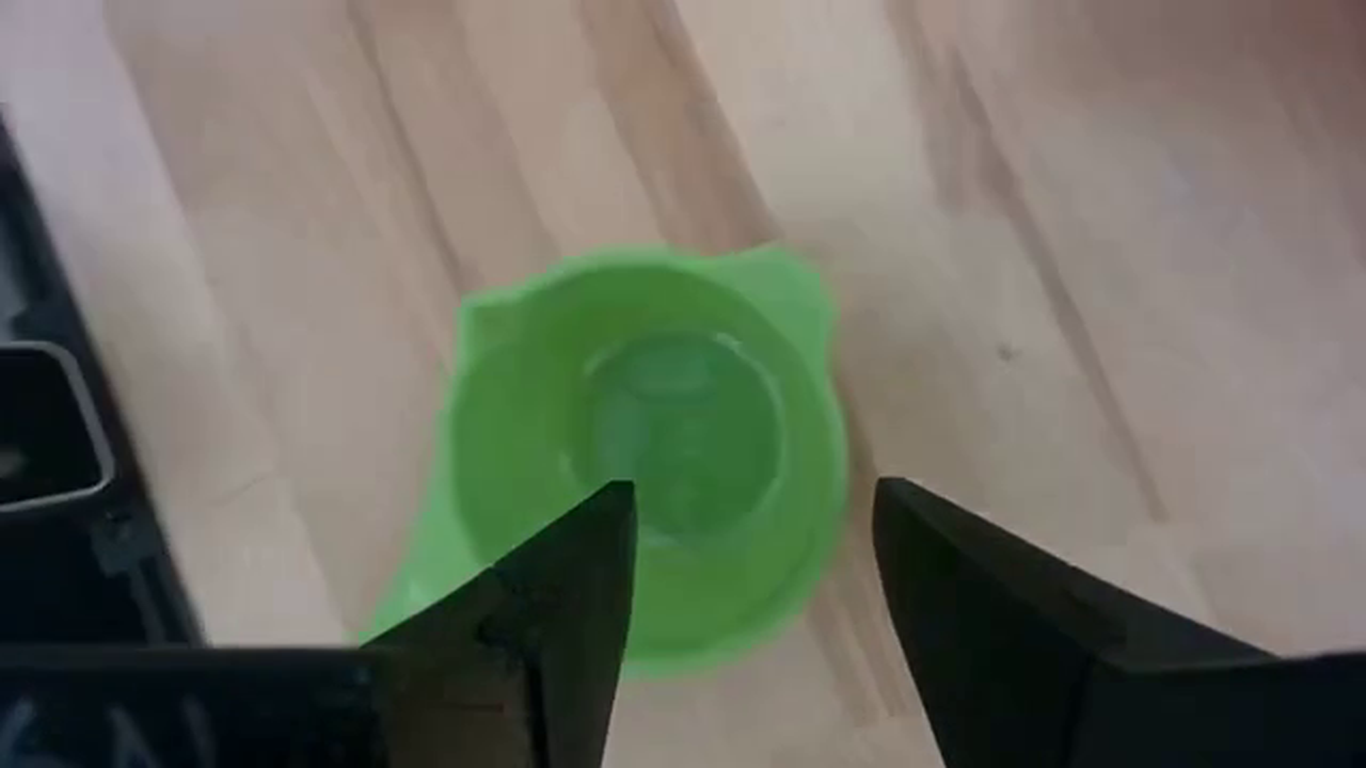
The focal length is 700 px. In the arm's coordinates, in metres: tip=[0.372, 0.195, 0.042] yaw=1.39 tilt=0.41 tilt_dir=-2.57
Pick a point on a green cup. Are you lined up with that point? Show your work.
Green cup: pixel (643, 376)
Going straight down, the gripper lands at: (781, 473)
Error right in the picture ≈ -0.030 m
Error up in the picture ≈ 0.019 m
Picture right, in the arm's axes = (cos(yaw), sin(yaw)) = (cos(1.39), sin(1.39)) = (0.180, 0.984)
Picture up, in the arm's axes = (-sin(yaw), cos(yaw)) = (-0.984, 0.180)
Move = error right × picture right + error up × picture up = -0.030 × (0.180, 0.984) + 0.019 × (-0.984, 0.180) = (-0.024, -0.026) m
New position = tip + move = (0.372, 0.195) + (-0.024, -0.026) = (0.348, 0.169) m
Length of the move = √((-0.024)² + (-0.026)²) = 0.035 m
Lined up (within 0.02 m)? 0.035 ≥ 0.02, so no
